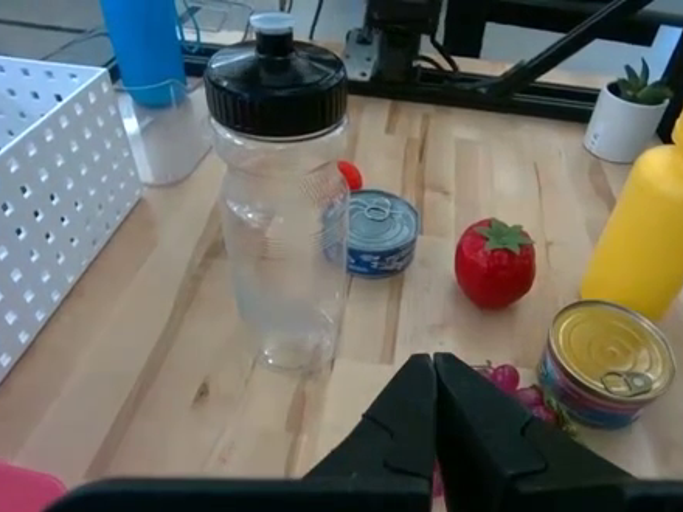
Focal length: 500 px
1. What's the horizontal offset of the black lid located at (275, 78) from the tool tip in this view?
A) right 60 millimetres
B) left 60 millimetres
B)
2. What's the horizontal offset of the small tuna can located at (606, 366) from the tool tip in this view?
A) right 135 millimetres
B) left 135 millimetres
A)
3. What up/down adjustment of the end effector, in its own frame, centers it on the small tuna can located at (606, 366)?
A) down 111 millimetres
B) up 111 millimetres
A)
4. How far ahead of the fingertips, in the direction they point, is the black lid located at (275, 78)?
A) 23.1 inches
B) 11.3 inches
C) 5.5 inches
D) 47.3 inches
C)
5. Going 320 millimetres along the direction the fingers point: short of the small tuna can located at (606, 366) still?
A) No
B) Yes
A)
